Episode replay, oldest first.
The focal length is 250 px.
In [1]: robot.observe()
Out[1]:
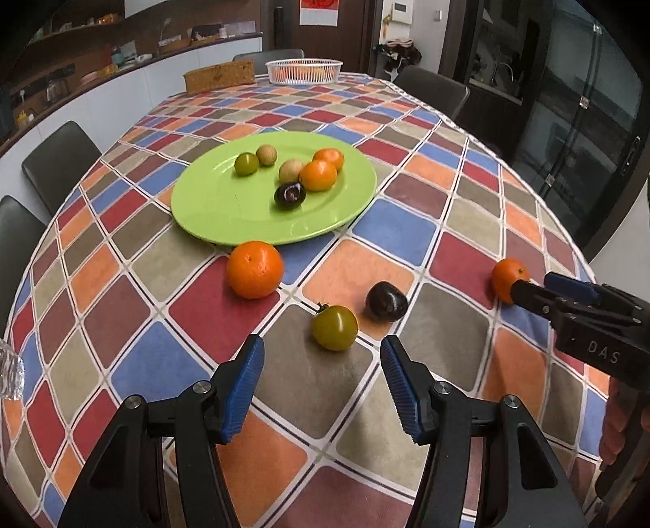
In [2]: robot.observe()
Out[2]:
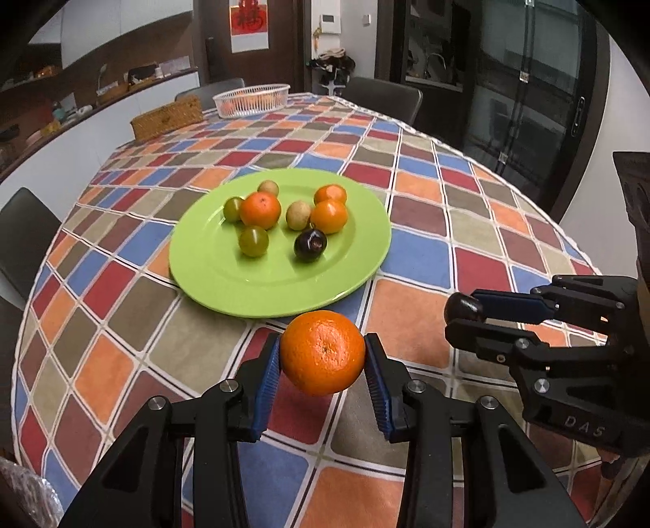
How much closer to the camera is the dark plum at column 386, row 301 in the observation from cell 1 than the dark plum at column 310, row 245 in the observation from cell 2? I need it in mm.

50

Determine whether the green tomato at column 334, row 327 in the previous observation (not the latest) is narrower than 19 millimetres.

no

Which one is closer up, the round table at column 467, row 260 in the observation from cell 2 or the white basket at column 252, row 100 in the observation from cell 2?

round table

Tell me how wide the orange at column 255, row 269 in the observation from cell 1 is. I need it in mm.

39

